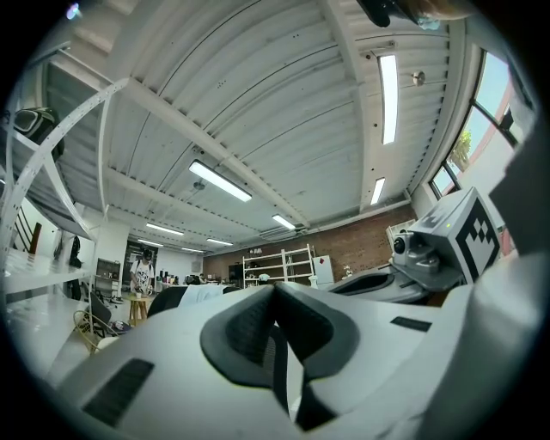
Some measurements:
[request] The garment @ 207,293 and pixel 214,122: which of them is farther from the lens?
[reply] pixel 214,122
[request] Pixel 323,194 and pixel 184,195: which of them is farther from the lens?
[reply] pixel 323,194
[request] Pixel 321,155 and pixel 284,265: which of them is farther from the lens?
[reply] pixel 284,265
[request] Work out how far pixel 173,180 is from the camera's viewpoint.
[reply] 2.18 m
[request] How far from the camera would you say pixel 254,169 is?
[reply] 2.26 m
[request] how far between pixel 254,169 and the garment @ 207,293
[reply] 2.20 m
